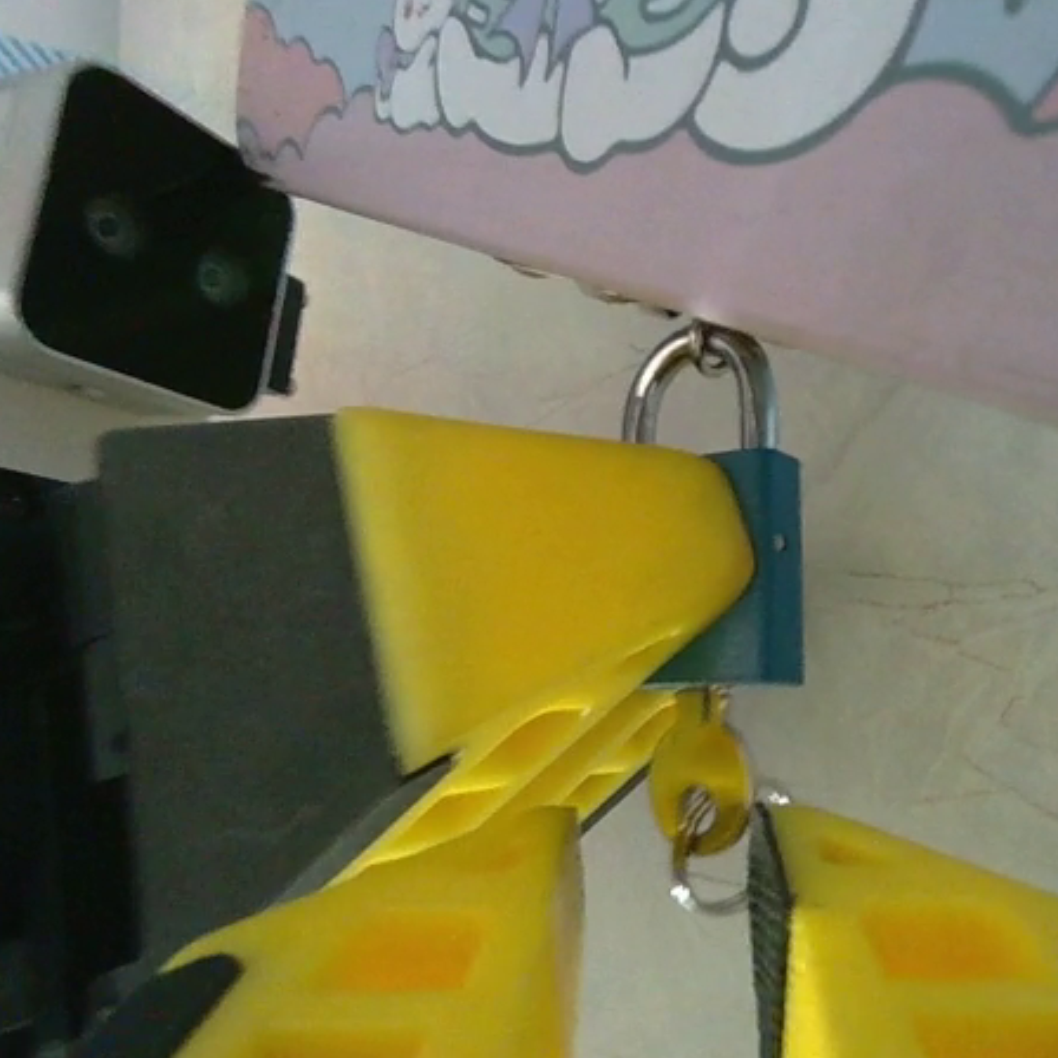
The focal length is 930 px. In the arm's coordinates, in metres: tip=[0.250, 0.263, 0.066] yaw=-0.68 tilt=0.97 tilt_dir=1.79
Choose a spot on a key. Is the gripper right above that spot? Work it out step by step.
Key: pixel (704, 775)
Where the gripper would land: (975, 770)
Gap right in the image ≈ -0.007 m
Gap up in the image ≈ 0.004 m
Image right, in the arm's axes = (cos(yaw), sin(yaw)) = (cos(-0.68), sin(-0.68)) = (0.778, -0.629)
Image up, in the arm's axes = (-sin(yaw), cos(yaw)) = (0.629, 0.778)
Move = gap right * image right + gap up * image up = -0.007 * (0.778, -0.629) + 0.004 * (0.629, 0.778) = (-0.003, 0.008) m
New position = tip + move = (0.250, 0.263) + (-0.003, 0.008) = (0.247, 0.271) m
Length of the move = sqrt((-0.003)^2 + 0.008^2) = 0.009 m
Lined up (within 0.02 m)? 0.009 < 0.02, so yes
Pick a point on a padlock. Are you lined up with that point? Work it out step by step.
Padlock: pixel (759, 575)
Where the gripper would land: (975, 770)
Gap right in the image ≈ 0.005 m (measured parallel to the ground, though from here the point appears left of the landing spot)
Gap up in the image ≈ 0.027 m
Image right, in the arm's axes = (cos(yaw), sin(yaw)) = (cos(-0.68), sin(-0.68)) = (0.778, -0.629)
Image up, in the arm's axes = (-sin(yaw), cos(yaw)) = (0.629, 0.778)
Move = gap right * image right + gap up * image up = 0.005 * (0.778, -0.629) + 0.027 * (0.629, 0.778) = (0.021, 0.018) m
New position = tip + move = (0.250, 0.263) + (0.021, 0.018) = (0.271, 0.281) m
Length of the move = sqrt(0.021^2 + 0.018^2) = 0.028 m
Lined up (within 0.02 m)? 0.028 >= 0.02, so no
